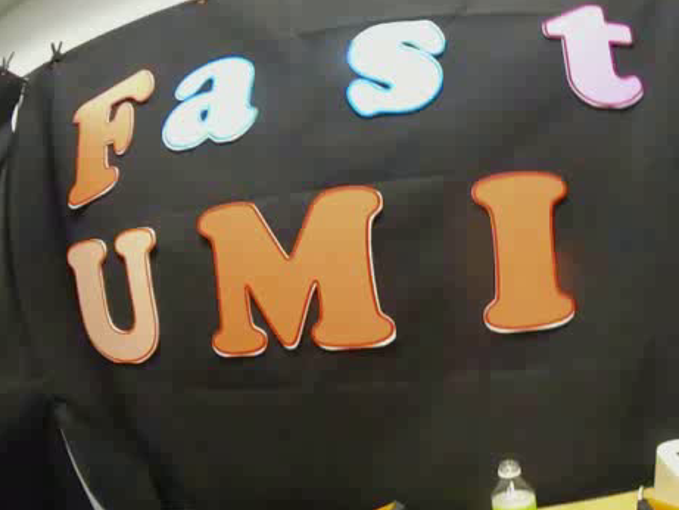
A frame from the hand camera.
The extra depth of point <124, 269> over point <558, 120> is 257 mm.
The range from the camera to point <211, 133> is 1001 mm.
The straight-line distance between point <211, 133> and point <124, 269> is 397 mm.
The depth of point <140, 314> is 1042 mm.
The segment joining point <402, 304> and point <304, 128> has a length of 437 mm.
